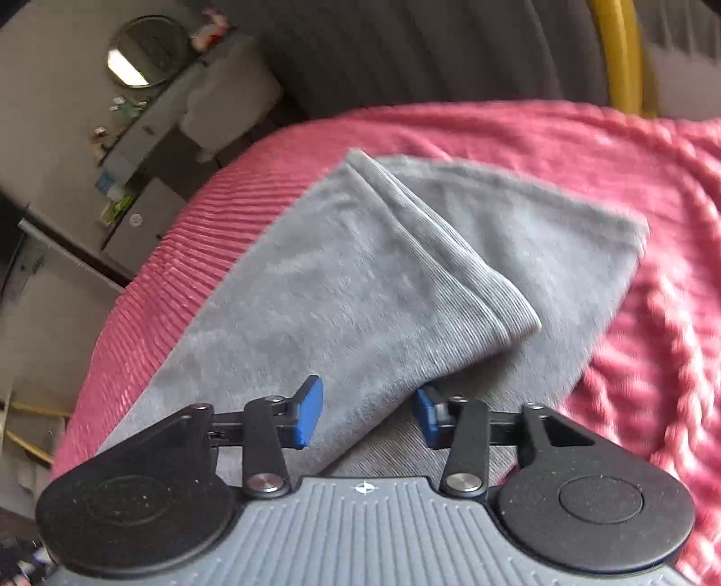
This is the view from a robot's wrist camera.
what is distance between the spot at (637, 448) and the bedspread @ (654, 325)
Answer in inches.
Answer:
Roughly 2.5in in a straight line.
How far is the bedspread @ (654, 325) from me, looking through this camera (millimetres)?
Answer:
Its depth is about 126mm.
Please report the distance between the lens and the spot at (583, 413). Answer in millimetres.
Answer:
It's 126mm away.
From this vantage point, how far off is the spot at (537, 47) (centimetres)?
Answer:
Its depth is about 54.5cm.
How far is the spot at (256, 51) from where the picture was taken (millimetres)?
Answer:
1068mm, roughly.
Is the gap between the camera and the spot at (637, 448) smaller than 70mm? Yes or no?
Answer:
No.
